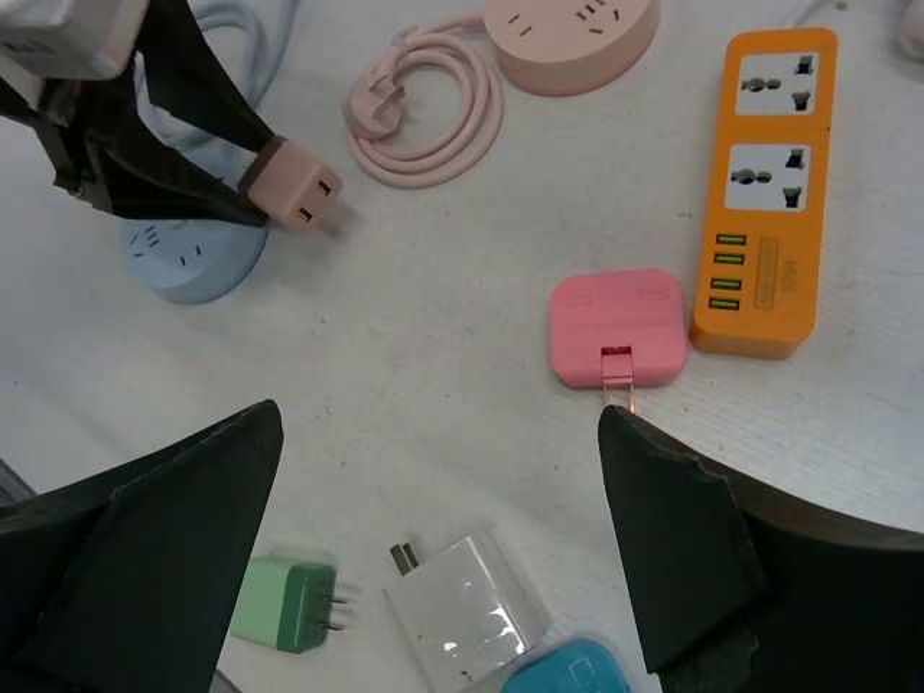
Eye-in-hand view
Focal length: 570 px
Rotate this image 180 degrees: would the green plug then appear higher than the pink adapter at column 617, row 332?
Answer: yes
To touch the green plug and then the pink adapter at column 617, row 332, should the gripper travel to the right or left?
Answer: right
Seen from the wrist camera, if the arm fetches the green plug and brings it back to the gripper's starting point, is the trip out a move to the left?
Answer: yes
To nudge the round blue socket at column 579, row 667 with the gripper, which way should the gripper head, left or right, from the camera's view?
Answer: right
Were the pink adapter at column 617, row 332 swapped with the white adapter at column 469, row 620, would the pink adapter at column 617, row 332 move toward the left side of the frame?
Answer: yes
